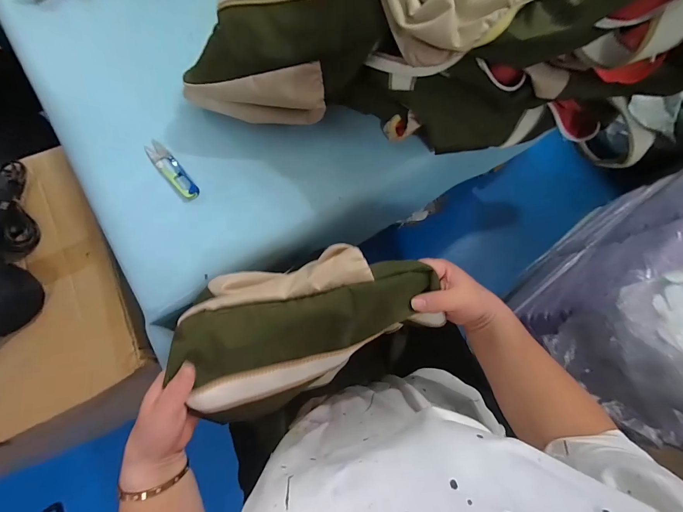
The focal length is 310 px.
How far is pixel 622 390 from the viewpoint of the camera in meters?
0.628

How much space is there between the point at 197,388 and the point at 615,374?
78.4 centimetres

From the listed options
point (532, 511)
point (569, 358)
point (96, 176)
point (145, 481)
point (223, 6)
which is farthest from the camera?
point (569, 358)

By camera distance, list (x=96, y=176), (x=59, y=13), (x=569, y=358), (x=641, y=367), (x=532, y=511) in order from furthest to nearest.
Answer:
1. (x=569, y=358)
2. (x=641, y=367)
3. (x=59, y=13)
4. (x=96, y=176)
5. (x=532, y=511)

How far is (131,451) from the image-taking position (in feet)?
0.979

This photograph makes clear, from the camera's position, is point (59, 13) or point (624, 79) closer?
point (624, 79)

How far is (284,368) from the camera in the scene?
0.317 meters

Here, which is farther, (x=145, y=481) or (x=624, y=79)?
(x=624, y=79)

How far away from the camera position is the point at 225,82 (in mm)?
404

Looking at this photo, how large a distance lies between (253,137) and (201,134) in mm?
80

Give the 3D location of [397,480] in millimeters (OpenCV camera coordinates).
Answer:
(41, 164, 228)

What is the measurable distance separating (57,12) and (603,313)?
1177 mm

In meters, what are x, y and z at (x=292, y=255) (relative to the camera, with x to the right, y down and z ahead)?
(-0.074, 0.000, 0.472)

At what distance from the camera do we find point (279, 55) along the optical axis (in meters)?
0.391

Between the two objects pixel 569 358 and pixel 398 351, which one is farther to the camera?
pixel 569 358

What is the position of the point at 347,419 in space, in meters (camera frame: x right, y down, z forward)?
(0.008, 0.214, 0.407)

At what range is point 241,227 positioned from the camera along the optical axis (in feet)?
1.436

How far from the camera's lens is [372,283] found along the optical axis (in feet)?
0.992

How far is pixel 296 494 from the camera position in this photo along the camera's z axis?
0.234 meters

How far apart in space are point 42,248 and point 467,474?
0.625 metres

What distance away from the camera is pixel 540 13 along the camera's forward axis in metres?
0.294

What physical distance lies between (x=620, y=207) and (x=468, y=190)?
492 mm

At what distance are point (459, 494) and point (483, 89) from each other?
420mm
